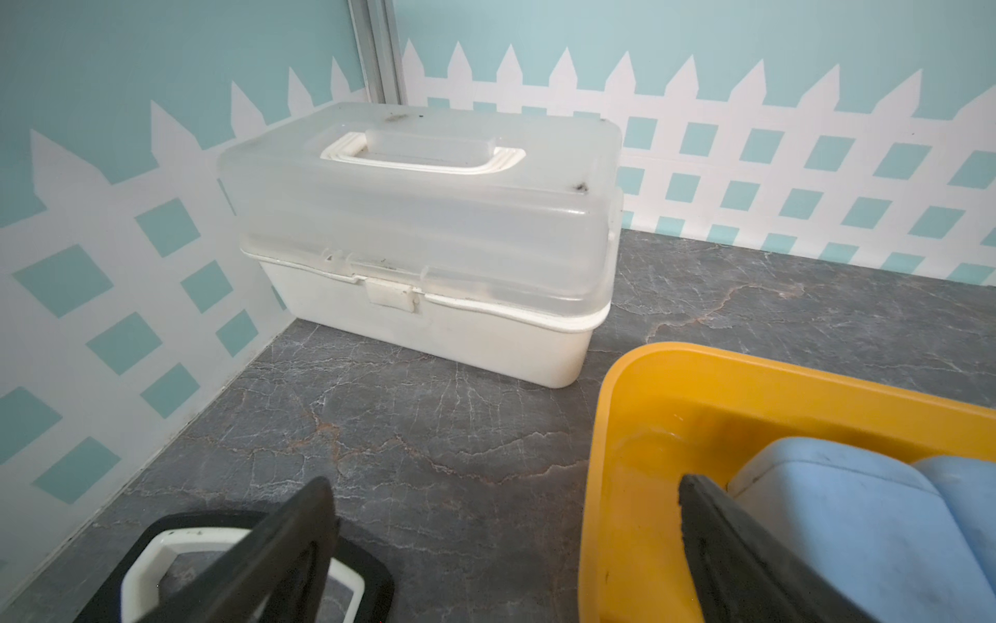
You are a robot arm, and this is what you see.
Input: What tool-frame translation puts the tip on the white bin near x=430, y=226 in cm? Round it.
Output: The move is 4 cm to the left, 4 cm up and 12 cm forward.
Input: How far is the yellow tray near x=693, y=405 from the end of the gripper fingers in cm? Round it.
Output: I estimate 15 cm.
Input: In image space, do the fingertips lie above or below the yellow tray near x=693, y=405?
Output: In the shot, the fingertips are below the yellow tray near x=693, y=405.
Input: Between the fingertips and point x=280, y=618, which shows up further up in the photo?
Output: In the photo, the fingertips appear further up.
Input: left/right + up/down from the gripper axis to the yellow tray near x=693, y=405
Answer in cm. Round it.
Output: The sideways and vertical offset from the gripper's axis to the yellow tray near x=693, y=405 is 11 cm to the right and 5 cm down.
